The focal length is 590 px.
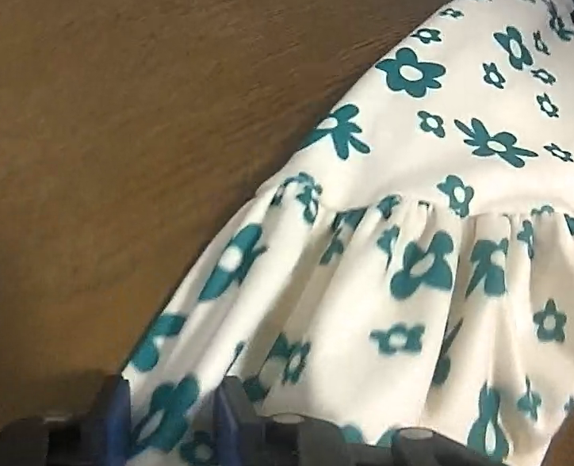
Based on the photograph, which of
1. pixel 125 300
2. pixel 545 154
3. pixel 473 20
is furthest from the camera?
pixel 473 20

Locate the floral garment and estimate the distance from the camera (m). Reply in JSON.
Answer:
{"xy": [450, 190], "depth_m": 0.214}

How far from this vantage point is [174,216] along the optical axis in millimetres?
205

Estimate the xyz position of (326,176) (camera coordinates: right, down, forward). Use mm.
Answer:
(14, -20, 206)

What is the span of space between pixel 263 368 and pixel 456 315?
2.73 inches

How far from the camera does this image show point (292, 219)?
19.2 centimetres

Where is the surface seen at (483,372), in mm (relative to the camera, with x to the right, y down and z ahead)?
(64, 44, 180)

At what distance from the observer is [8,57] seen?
220mm

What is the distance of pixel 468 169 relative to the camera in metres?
0.22

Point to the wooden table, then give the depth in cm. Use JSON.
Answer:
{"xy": [30, 95], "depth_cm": 21.3}

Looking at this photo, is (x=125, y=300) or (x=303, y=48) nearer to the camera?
(x=125, y=300)

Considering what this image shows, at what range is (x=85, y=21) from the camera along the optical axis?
0.24 metres

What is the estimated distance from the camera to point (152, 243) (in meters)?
0.20

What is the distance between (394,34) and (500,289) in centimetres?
16.2

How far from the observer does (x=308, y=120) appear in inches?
9.68

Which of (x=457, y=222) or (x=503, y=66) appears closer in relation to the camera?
(x=457, y=222)

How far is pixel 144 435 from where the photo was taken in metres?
0.15

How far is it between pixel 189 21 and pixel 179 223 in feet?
0.35
